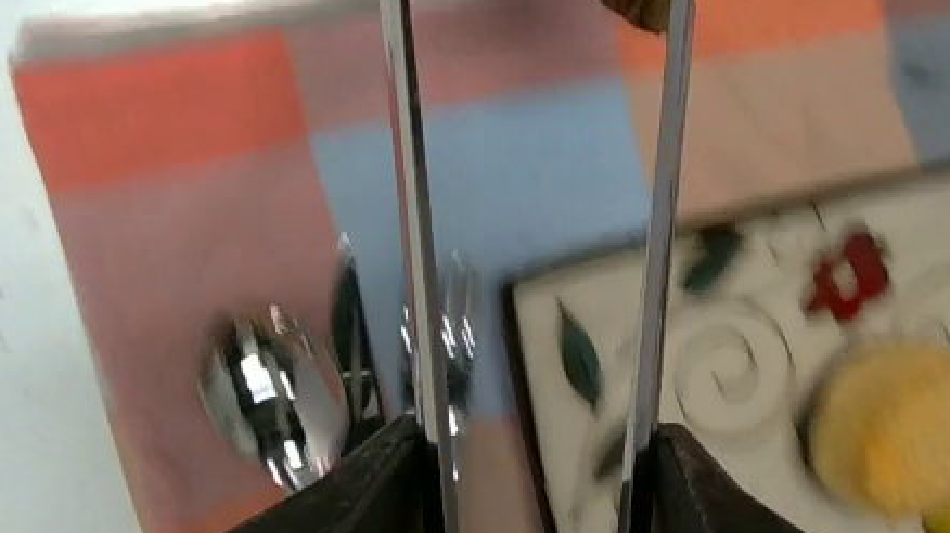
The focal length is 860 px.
For the quickest grab of the spoon seen at [272, 391], should the gripper parked at the right or left edge of the picture be used?
=> left
Where, left or right, would the spoon seen at [272, 391] be in a top-bottom flipped copy of the picture?
=> left
